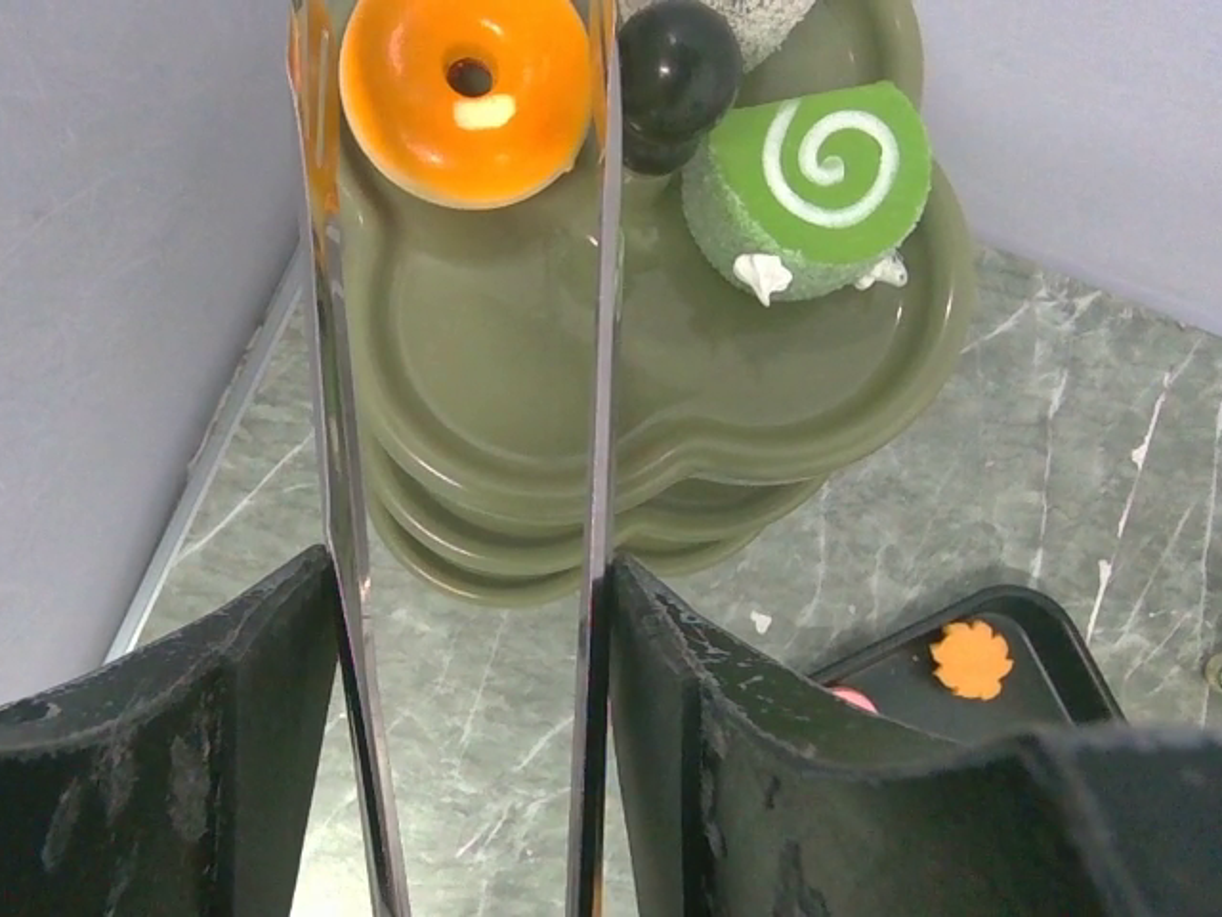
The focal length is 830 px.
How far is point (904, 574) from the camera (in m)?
0.475
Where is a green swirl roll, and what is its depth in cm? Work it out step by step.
Pixel: (808, 170)
Opposite edges: (686, 215), (930, 177)
Apparent span = sqrt((930 - 686)**2 + (215 - 177)**2) = 247 px
True span ~ 6.1 cm
Distance from the camera = focal length * true span / apparent span = 830 * 6.1 / 247 = 20.5 cm
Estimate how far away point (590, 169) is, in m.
0.231
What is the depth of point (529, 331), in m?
0.234
